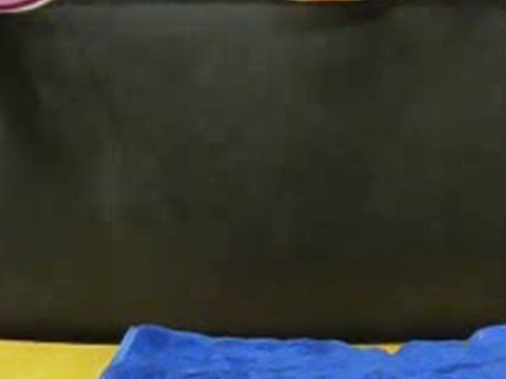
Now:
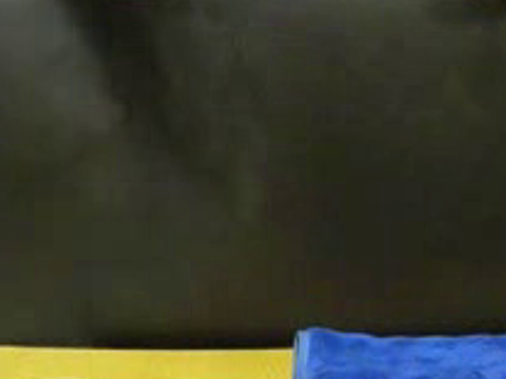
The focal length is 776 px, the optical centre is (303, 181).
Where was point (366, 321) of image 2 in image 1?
[221, 321]
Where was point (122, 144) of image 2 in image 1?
[1, 154]
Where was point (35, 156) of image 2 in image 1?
out of view
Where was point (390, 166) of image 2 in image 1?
[238, 173]
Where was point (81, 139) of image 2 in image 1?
out of view
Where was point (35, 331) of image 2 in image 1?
out of view
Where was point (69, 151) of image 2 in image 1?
out of view
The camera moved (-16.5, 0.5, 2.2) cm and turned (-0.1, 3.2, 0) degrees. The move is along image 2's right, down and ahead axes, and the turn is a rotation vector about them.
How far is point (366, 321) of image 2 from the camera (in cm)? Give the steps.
Match in image 1: (221, 321)
Lens distortion: too large to triangulate
Depth by eye ≈ 66.7 cm
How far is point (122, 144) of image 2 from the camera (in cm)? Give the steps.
Match in image 1: (1, 154)
Lens distortion: too large to triangulate
Depth by eye ≈ 64.2 cm
